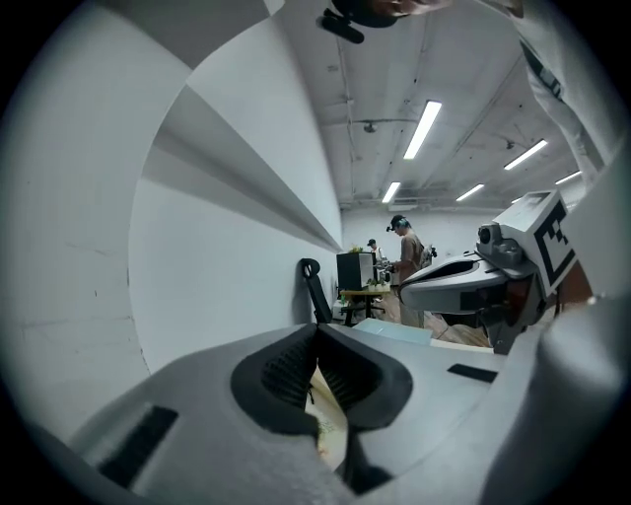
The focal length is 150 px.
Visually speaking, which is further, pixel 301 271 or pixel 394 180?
pixel 394 180

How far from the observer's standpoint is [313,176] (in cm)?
125.5

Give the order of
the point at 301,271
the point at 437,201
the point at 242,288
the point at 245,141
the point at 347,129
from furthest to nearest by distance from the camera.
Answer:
the point at 437,201 > the point at 347,129 > the point at 301,271 > the point at 242,288 > the point at 245,141

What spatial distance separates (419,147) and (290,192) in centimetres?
249.0

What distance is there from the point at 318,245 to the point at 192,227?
71.05 inches

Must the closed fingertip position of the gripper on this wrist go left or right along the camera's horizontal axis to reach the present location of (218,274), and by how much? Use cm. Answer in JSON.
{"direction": "left", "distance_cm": 33.8}

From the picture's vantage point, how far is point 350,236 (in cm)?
467.6

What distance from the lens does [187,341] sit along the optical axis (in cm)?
30.0

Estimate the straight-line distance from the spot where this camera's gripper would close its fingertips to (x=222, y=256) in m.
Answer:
0.499

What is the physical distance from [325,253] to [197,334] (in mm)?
2375

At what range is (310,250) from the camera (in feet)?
5.385

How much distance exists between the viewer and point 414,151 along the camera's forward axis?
1.933 m

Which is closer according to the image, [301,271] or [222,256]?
[222,256]

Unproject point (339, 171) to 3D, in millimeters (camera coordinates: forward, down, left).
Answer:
(3122, -1801, -550)

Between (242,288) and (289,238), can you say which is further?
(289,238)

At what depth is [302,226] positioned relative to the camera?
4.568ft

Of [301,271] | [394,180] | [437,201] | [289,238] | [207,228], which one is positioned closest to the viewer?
[207,228]

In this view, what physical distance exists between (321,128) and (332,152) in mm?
615

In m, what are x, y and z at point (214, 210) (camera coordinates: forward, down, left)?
(0.442, -0.136, 0.343)

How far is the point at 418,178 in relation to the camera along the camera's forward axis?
3394 millimetres

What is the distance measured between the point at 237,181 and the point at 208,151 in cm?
18.7

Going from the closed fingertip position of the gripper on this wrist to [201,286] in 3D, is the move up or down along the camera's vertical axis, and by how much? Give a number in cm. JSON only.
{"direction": "down", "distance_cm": 5.6}

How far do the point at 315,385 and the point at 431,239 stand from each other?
209.66 inches

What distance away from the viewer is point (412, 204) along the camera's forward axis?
427.9cm

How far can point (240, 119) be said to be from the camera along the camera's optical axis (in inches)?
12.55

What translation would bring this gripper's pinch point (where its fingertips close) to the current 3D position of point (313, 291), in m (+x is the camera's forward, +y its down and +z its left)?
(0.950, 0.246, 0.025)

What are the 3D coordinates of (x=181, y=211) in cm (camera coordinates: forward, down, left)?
(32.5, -10.8, 37.0)
